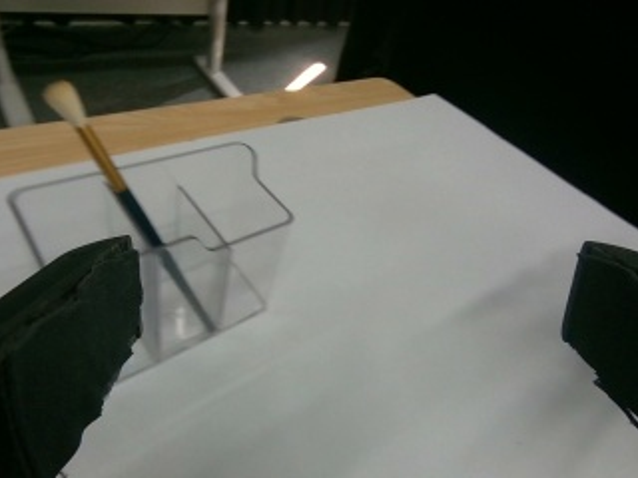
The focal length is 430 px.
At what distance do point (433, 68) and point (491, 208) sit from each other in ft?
3.46

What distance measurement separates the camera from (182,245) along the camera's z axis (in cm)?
20.1

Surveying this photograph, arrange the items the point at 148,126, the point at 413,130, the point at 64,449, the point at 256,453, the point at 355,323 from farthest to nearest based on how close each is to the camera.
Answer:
the point at 413,130 → the point at 148,126 → the point at 355,323 → the point at 256,453 → the point at 64,449

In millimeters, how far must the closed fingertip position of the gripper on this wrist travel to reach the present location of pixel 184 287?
135

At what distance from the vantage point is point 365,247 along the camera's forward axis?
1.233 ft

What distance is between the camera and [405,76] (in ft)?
4.89

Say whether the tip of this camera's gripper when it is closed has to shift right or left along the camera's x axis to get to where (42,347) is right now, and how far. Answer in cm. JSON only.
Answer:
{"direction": "left", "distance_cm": 4.6}

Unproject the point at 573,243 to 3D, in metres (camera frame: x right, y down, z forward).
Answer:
(0.268, 0.005, 0.460)

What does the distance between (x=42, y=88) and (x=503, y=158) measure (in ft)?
5.17

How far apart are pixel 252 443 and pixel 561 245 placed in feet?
1.22

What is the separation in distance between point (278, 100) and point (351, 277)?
0.32m

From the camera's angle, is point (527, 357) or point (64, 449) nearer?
point (64, 449)

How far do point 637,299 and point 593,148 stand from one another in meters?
1.14

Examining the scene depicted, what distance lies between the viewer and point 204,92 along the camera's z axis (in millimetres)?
1718

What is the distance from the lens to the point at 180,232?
26.7 cm

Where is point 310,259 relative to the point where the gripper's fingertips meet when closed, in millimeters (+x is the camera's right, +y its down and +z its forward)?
(-15, 9, 236)

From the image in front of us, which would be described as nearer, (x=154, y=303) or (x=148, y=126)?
(x=154, y=303)

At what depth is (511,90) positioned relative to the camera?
116.6cm

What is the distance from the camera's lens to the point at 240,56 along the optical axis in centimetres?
200.9

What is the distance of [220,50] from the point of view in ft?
5.69

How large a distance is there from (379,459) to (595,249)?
21.2 centimetres

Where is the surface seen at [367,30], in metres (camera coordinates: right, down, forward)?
(0.163, -0.697, 1.446)

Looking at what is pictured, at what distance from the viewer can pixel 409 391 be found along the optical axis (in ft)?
0.94

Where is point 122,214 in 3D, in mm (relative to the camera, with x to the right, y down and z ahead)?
(-106, -13, 230)

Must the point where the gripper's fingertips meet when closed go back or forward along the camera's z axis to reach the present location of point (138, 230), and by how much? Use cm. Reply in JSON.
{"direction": "forward", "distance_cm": 11.7}

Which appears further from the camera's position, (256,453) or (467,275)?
(467,275)

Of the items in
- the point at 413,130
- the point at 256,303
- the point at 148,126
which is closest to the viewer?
the point at 256,303
